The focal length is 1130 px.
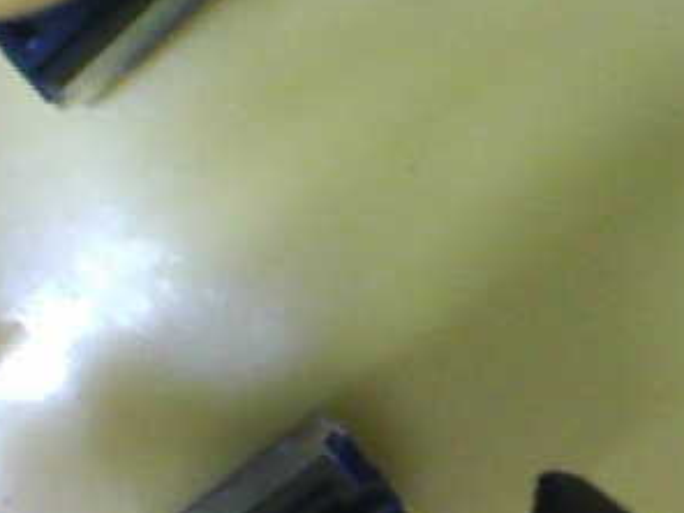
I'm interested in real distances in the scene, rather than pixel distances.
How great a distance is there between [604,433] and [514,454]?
14 mm

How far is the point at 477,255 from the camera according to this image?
173 millimetres

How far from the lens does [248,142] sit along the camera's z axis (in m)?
0.17

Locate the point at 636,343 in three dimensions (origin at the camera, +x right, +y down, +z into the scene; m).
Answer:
(0.043, 0.013, 0.175)

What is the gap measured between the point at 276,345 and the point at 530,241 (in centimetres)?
4.1

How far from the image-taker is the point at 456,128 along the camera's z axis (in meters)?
0.17

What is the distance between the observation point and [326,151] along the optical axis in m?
0.17

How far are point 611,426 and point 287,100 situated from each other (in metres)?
0.07

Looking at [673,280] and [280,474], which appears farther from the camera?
[673,280]

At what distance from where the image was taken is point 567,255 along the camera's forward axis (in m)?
0.17

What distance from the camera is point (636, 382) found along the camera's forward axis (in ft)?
0.57

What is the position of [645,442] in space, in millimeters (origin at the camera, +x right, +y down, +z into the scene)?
(45, 28, 175)

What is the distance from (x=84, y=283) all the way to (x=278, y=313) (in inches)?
1.17

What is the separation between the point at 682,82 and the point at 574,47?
1.6cm

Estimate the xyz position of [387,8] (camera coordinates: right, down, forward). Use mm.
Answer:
(7, -37, 171)

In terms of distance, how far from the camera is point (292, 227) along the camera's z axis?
17.1 centimetres

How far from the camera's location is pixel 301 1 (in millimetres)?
170

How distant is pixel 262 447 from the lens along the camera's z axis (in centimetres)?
17.2

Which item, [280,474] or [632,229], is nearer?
[280,474]

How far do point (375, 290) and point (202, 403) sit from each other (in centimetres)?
3.1
